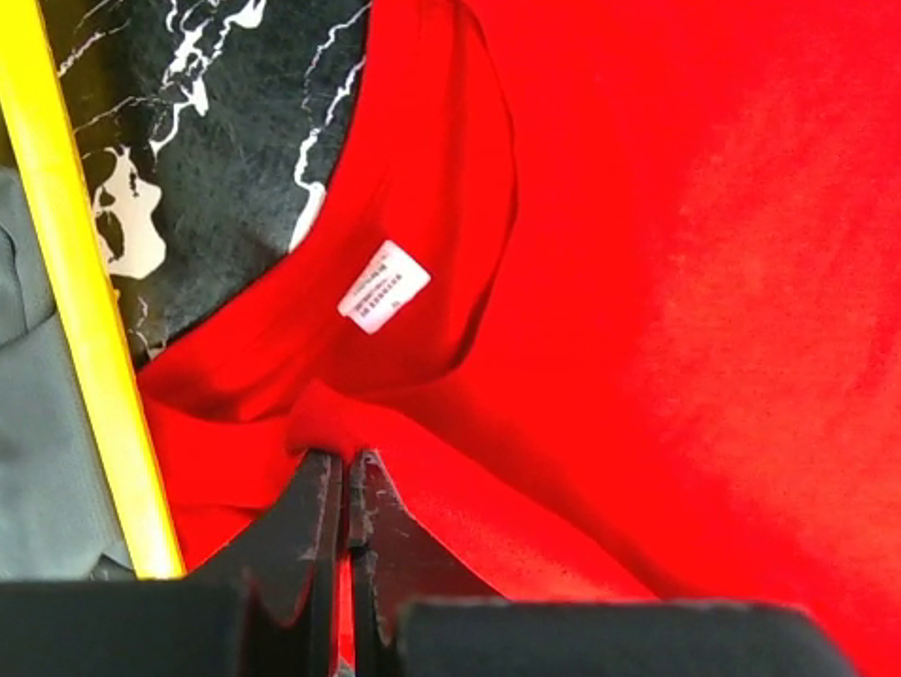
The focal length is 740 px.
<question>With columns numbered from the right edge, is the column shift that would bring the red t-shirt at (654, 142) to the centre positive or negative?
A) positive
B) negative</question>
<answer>A)</answer>
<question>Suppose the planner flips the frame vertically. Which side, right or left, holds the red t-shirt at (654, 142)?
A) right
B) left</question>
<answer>A)</answer>
